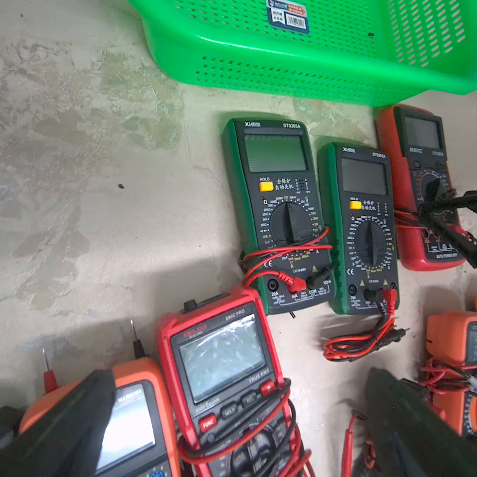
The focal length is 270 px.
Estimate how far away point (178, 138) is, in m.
0.245
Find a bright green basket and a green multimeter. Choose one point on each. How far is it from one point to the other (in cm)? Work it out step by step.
Bright green basket: at (250, 50), depth ~ 19.0 cm
Green multimeter: at (353, 167), depth ~ 28.2 cm
Offset across the image ~ 12.5 cm
Depth offset = 28.2 - 19.0 = 9.2 cm
Straight-line distance = sqrt(offset across the image**2 + depth offset**2) = sqrt(12.5**2 + 9.2**2) = 15.5 cm
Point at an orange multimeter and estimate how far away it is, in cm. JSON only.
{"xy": [138, 451], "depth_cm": 16.5}
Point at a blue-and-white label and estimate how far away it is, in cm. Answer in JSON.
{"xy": [282, 20], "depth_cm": 29.8}
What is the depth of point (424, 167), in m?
0.315
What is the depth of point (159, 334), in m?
0.178
